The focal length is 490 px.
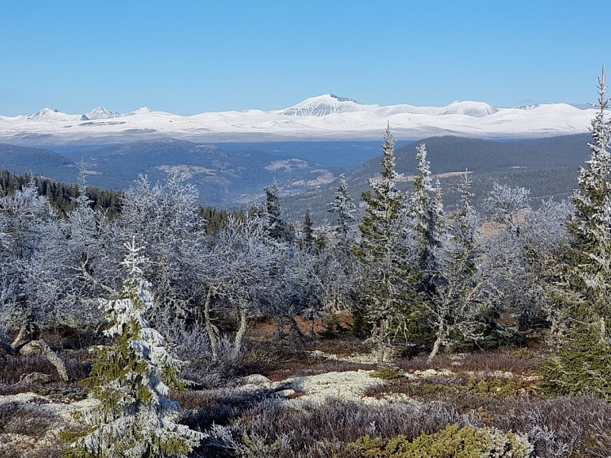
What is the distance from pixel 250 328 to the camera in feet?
143

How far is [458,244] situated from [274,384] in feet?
46.5

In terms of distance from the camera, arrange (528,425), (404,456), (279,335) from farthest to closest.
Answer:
(279,335) → (528,425) → (404,456)

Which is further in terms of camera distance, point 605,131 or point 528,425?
point 605,131

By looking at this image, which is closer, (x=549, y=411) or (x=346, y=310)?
(x=549, y=411)

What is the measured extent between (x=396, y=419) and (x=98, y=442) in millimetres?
5128

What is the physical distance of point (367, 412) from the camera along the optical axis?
950 centimetres

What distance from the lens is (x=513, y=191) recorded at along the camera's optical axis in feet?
105

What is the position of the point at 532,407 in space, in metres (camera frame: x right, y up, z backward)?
(4.62, -3.64, -10.26)

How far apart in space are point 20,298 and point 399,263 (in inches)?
905

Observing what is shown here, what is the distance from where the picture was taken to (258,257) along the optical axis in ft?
69.0

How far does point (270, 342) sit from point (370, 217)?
10747 mm

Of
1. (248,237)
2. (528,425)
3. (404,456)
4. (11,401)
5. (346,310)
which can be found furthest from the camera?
(346,310)

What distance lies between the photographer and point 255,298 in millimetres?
23286

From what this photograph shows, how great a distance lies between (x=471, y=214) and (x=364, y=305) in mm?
9165

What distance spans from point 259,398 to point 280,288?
13.6m

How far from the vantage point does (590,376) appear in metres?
13.1

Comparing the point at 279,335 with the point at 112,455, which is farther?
the point at 279,335

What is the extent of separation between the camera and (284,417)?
30.1 ft

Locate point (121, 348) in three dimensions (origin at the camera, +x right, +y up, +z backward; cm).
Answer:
(-225, -146, -595)

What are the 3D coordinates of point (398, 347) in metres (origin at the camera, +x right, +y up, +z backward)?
(5.37, -6.89, -28.82)

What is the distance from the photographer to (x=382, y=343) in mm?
25463

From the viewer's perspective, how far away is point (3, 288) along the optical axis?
23.4 metres
